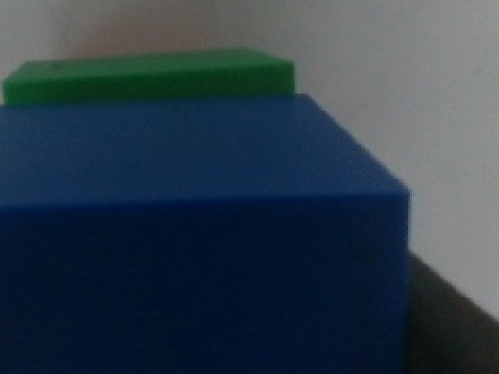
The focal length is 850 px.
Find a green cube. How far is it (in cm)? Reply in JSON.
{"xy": [150, 78], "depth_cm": 20.3}
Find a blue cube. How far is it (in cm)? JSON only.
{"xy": [174, 263], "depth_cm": 9.8}
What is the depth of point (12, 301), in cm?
9.8
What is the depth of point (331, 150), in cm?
12.4
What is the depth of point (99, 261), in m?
0.098
